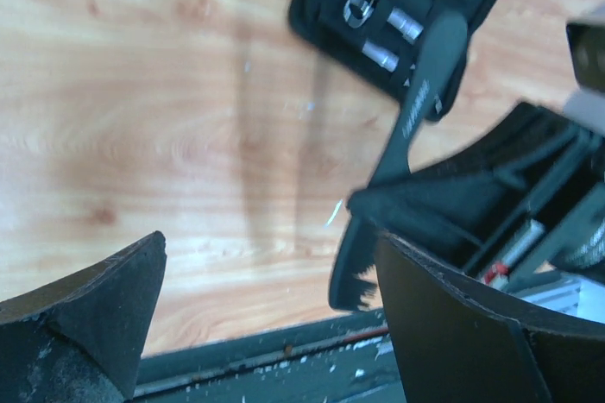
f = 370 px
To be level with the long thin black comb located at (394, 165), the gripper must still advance 3 in.
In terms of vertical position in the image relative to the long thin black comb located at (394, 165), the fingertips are further down.
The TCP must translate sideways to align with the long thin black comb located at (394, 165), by 3 in right.
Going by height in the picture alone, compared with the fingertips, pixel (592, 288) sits lower.
